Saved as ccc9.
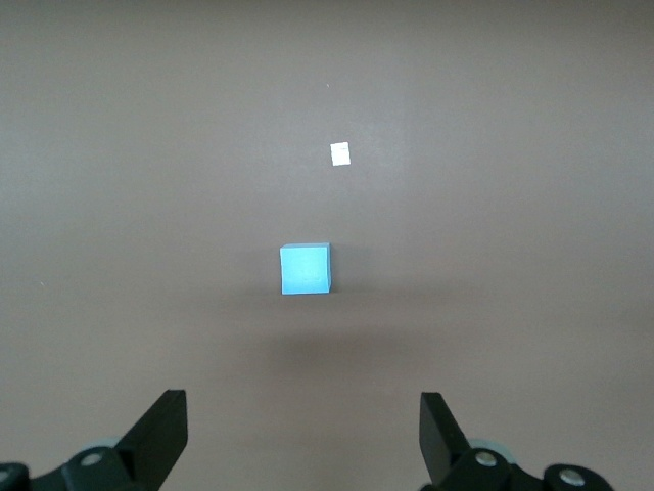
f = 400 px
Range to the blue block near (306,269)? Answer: 50.3 cm
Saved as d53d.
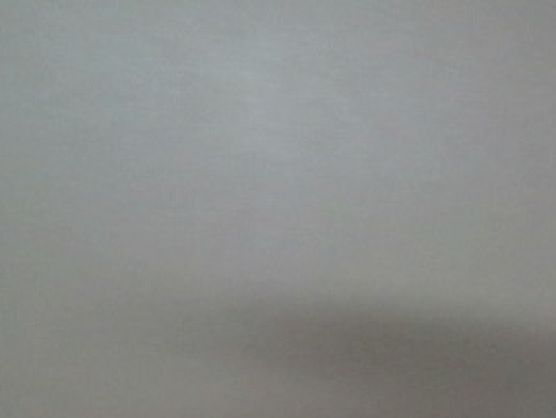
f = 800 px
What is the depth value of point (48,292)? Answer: 41.7 cm
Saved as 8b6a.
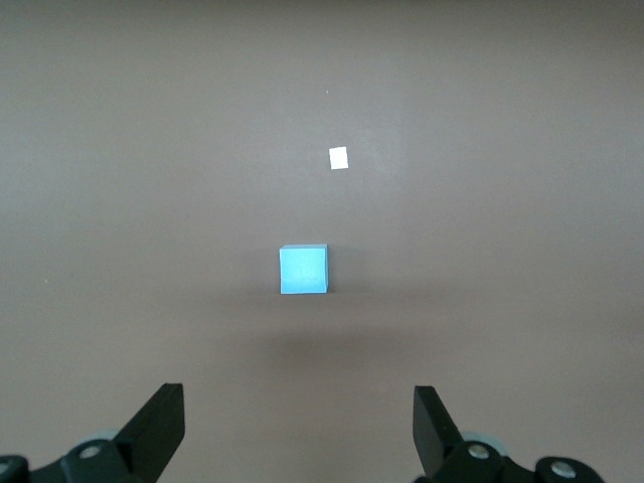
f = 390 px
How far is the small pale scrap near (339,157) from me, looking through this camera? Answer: 55.4 cm
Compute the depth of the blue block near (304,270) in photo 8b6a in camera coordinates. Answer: 51.0 cm
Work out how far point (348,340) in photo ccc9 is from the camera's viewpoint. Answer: 57.3 cm
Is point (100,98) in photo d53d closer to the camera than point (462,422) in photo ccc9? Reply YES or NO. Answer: YES
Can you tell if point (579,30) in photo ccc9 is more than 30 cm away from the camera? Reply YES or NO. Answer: YES
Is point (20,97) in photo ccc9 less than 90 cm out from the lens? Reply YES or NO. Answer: YES
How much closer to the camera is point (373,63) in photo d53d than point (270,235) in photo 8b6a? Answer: 17.2 cm
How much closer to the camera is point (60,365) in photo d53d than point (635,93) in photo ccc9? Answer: 10.8 cm
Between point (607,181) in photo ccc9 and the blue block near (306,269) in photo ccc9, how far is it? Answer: 42.9 cm
